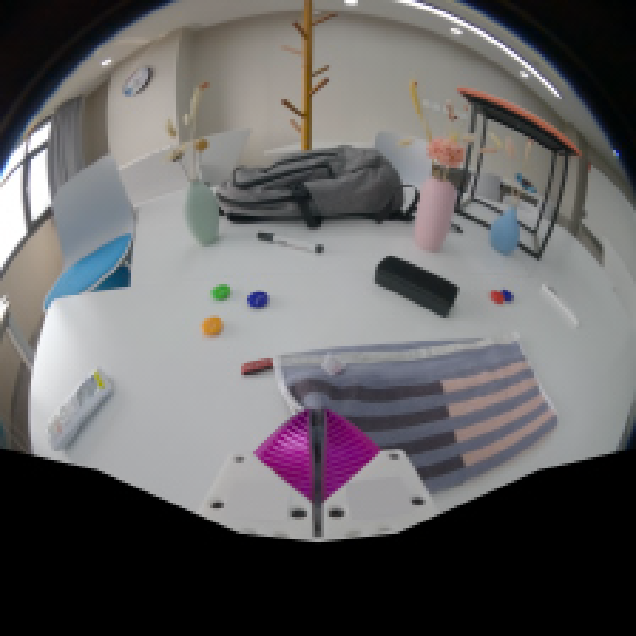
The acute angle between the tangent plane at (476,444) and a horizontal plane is 4°.
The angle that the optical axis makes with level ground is 45°.
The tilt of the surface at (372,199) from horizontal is 87°.
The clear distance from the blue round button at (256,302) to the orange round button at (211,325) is 48 mm.
